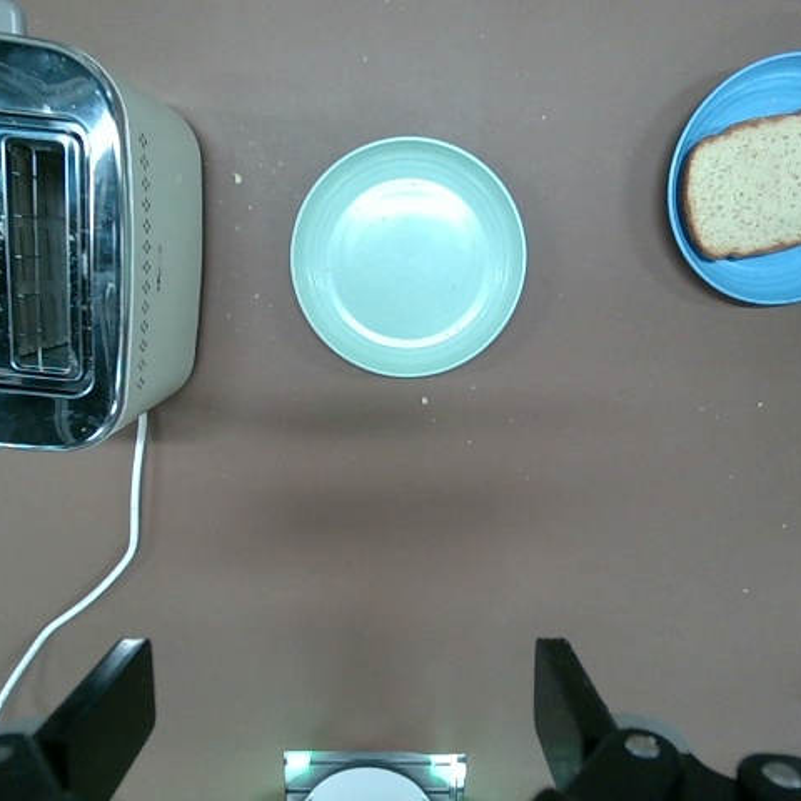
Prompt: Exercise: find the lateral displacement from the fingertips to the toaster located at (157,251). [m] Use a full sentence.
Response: The lateral move that lines the hand up with the toaster located at (157,251) is 0.149 meters left.

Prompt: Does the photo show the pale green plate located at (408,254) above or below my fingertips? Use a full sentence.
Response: The pale green plate located at (408,254) appears above the fingertips in the photo.

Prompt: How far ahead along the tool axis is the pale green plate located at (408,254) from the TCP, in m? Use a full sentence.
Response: The fingertips would draw level with the pale green plate located at (408,254) after a forward move of 0.415 meters.

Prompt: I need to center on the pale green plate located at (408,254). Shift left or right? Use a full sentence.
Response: To grasp the pale green plate located at (408,254), the jaws have to slide right.

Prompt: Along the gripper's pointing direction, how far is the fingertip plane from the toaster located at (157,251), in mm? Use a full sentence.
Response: In the gripper's forward direction, the gap from the tips to the toaster located at (157,251) measures 293 millimeters.

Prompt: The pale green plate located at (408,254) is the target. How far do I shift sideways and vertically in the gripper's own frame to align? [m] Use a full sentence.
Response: To line the gripper up with the pale green plate located at (408,254) in its own frame, it should move 0.027 meters right and 0.160 meters up.

